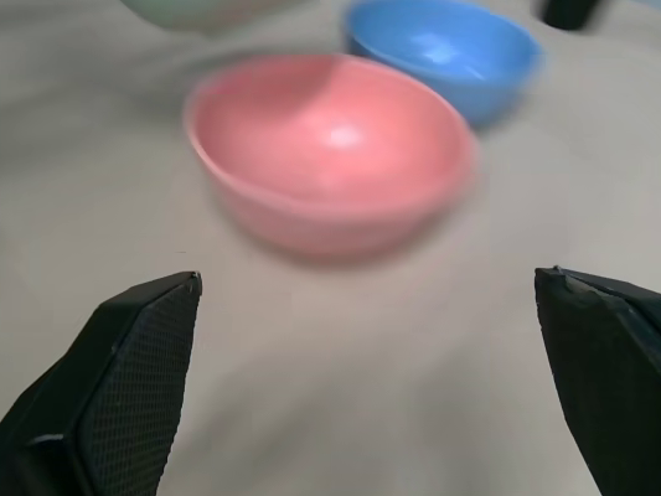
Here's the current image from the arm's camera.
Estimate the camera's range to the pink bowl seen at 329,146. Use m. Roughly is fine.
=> That's 0.29 metres.
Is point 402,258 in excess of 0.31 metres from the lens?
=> No.
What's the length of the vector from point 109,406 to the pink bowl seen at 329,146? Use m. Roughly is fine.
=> Close to 0.24 metres.
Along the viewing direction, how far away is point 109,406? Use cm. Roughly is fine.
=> The depth is 6 centimetres.
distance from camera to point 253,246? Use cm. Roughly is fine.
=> 24 centimetres from the camera.
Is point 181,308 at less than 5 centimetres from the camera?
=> No.
